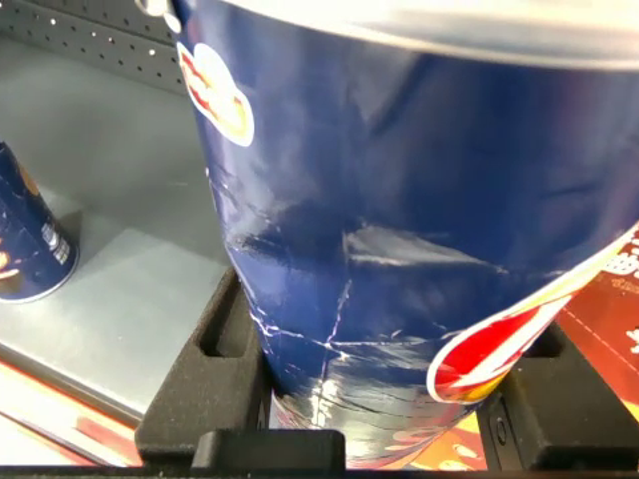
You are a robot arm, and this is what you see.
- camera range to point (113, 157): 0.432 metres
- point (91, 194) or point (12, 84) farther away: point (12, 84)
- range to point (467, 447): 0.207 metres
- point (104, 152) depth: 0.435 metres
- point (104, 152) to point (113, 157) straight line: 0.013 metres
